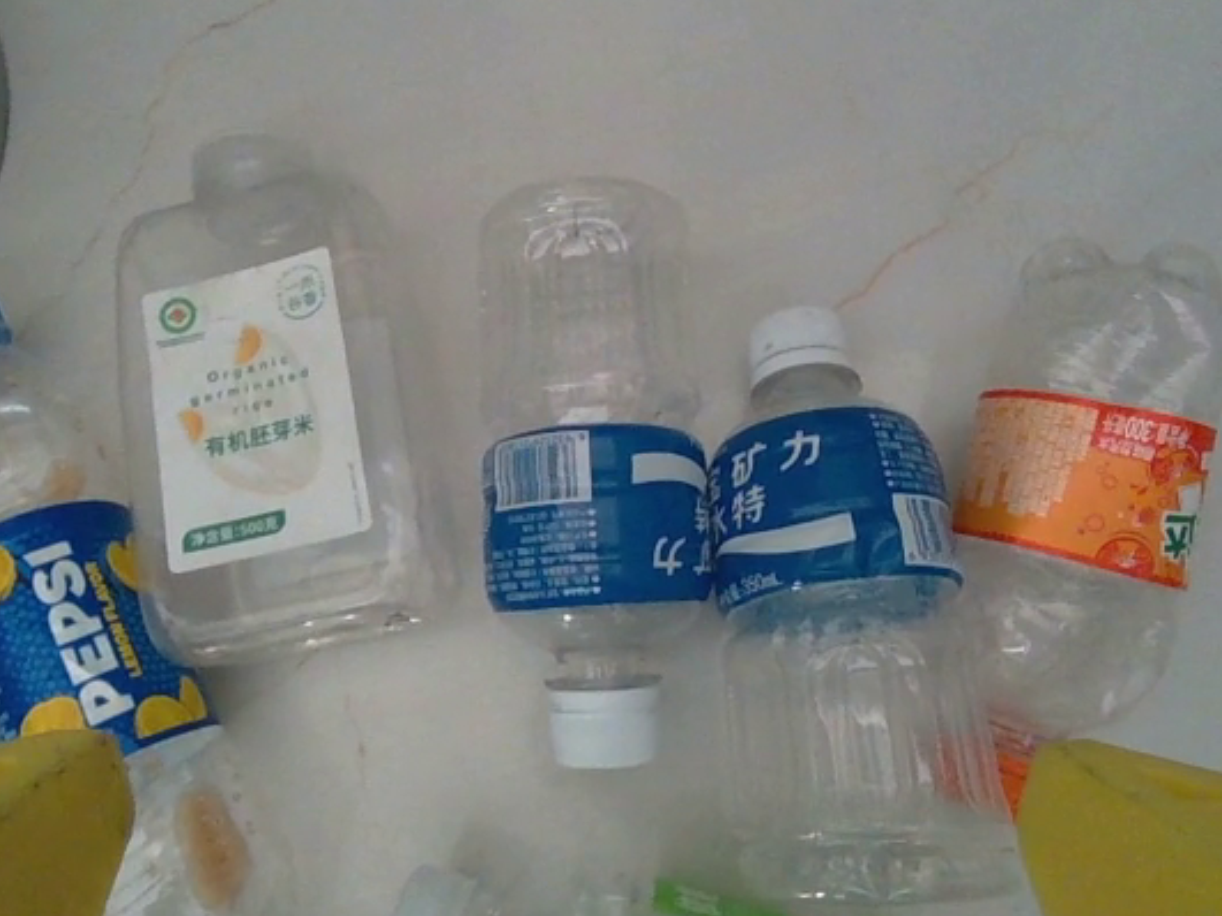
**Question:** If I tell someone standing where the camera is to look left of the blue-labelled bottle seen at <594, 463> to find the white-labelled bottle seen at <281, 498>, is that correct advice?
A) yes
B) no
**Answer:** A)

**Question:** Does nudging the white-labelled bottle seen at <281, 498> toward the left edge of the picture mean closing in on the blue-labelled bottle seen at <594, 463> sideways?
A) yes
B) no
**Answer:** B)

